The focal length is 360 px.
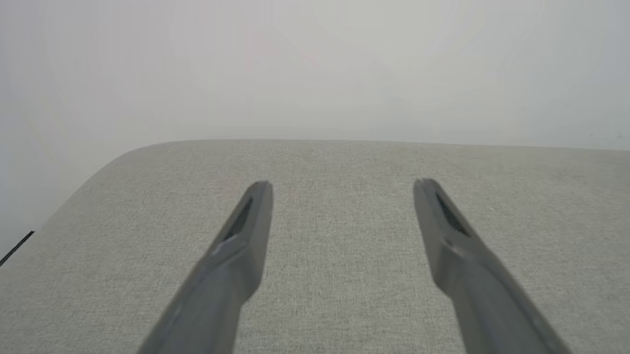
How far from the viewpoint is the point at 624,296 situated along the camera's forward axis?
262mm

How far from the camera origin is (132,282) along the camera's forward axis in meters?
0.303

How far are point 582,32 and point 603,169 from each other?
1.042 feet

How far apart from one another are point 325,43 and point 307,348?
0.489 m

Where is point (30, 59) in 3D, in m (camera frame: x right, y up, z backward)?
(-0.493, 0.203, -0.613)

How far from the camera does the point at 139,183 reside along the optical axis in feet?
1.429

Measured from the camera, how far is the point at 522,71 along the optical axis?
612 mm

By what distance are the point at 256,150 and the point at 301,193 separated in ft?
0.428

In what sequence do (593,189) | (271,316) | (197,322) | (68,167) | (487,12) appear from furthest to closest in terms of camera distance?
(68,167)
(487,12)
(593,189)
(271,316)
(197,322)

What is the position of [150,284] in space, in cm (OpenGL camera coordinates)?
(-13.0, -8.4, -30.0)

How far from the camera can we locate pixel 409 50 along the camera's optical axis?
59.7 centimetres

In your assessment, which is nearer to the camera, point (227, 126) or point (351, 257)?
point (351, 257)

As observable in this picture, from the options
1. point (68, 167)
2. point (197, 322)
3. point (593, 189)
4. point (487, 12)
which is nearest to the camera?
point (197, 322)

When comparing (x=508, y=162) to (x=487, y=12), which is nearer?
(x=508, y=162)

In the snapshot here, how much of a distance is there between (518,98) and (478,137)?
10.7cm

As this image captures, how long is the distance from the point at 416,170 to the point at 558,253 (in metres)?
0.169

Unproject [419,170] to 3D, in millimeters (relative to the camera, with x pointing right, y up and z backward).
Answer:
(123, 8, -416)

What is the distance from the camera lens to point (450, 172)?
41.2 centimetres

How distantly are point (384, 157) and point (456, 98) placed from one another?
29.3 centimetres

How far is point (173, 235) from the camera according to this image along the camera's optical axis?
13.72 inches

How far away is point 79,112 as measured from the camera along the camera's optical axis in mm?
673

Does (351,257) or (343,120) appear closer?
(351,257)

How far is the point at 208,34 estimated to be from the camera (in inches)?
23.23
